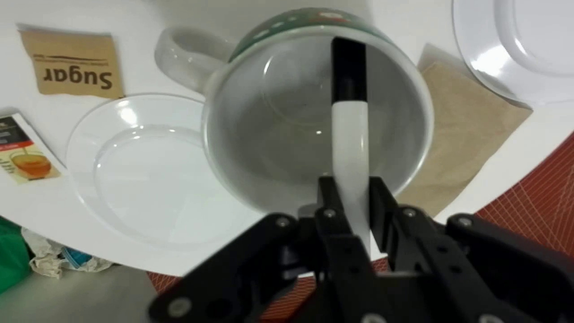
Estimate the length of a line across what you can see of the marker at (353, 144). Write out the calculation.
Real size ≈ 1.7 cm
Endpoints: (332, 145), (368, 144)
Size in the image = √((368 - 332)² + (145 - 144)²) = 36 px
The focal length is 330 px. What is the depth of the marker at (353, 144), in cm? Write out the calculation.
Distance = focal length × real size / size in the image = 330 × 1.7 / 36 = 15.6 cm
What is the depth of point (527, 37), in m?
0.220
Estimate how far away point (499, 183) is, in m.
0.302
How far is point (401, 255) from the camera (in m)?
0.114
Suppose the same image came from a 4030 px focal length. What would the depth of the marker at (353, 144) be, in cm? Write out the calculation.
Distance = focal length × real size / size in the image = 4030 × 1.7 / 36 = 190.3 cm
